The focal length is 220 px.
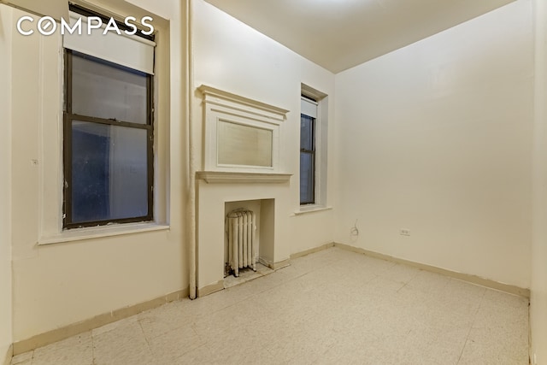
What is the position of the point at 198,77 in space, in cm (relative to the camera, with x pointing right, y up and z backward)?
(-79, 112, -234)

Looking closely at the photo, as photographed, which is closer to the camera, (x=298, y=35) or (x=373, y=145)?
(x=298, y=35)

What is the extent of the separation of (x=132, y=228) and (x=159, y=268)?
0.46 metres

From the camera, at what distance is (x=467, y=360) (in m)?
1.52

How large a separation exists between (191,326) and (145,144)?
1.76 metres

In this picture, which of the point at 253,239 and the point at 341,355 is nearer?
the point at 341,355

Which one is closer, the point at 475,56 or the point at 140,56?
the point at 140,56

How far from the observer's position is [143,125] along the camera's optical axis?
7.34ft

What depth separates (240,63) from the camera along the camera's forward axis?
8.84 ft

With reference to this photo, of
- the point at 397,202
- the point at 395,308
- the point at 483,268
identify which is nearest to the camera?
the point at 395,308

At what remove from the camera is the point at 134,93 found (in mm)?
2215

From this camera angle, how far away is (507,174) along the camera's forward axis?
246cm

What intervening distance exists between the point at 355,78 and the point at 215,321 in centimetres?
401

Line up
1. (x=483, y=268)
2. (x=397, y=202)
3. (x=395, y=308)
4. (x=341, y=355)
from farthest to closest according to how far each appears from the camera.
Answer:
(x=397, y=202)
(x=483, y=268)
(x=395, y=308)
(x=341, y=355)

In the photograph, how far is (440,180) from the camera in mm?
2904

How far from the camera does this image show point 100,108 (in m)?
2.01

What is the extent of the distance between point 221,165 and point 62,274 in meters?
1.59

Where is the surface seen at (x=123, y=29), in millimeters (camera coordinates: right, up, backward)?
(-1434, 1463, -2109)

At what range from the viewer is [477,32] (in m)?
2.63

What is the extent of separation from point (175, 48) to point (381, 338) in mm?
3183

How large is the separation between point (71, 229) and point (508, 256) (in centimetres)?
439

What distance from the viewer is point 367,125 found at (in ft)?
11.9

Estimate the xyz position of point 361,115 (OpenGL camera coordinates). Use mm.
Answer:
(1468, 1117, -3697)
